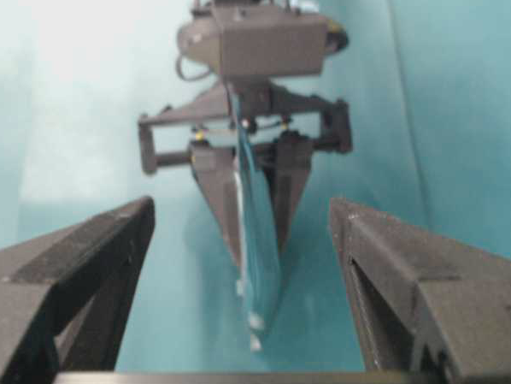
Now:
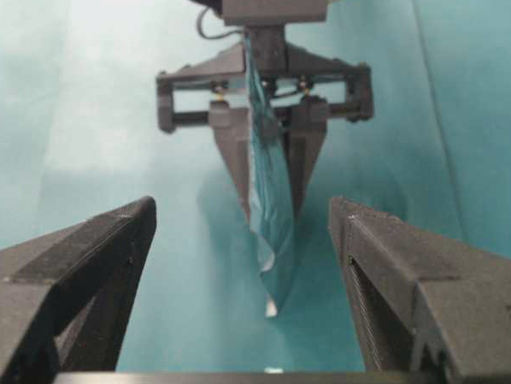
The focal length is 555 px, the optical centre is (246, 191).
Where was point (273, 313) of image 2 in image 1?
[257, 347]
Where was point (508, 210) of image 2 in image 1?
[483, 233]
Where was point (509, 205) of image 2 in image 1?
[485, 227]
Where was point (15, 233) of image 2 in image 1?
out of view
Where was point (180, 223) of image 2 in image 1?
[162, 256]
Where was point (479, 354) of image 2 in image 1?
on the gripper
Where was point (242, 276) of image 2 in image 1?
[224, 308]
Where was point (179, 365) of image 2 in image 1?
out of view
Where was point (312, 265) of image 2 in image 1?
[292, 295]
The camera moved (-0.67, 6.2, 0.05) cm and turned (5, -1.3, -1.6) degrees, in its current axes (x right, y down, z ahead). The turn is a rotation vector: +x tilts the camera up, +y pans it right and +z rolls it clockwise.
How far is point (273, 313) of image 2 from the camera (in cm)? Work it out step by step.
Match in image 1: (257, 347)
Lens distortion: small
Without the rotation = (257, 347) rotated by (-5, 1.3, 1.6) degrees = (265, 401)
Parallax in y = 401 - 313 = 88 px
Pixels from centre = 401 - 191 = 210 px
Depth = (focal length · move down - pixels from centre · move ahead) / parallax = (555 · 6.2 - 210 · 0.05) / 88 = (3441 - 10.5) / 88 = 3430.5 / 88 = 39.0 cm
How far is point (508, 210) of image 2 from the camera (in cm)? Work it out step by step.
Match in image 1: (483, 233)
Lens distortion: small
Without the rotation = (483, 233) rotated by (-5, 1.3, 1.6) degrees = (499, 290)
Parallax in y = 290 - 210 = 80 px
Pixels from centre = 290 - 191 = 99 px
Depth = (focal length · move down - pixels from centre · move ahead) / parallax = (555 · 6.2 - 99 · 0.05) / 80 = (3441 - 4.95) / 80 = 3436.05 / 80 = 43.0 cm
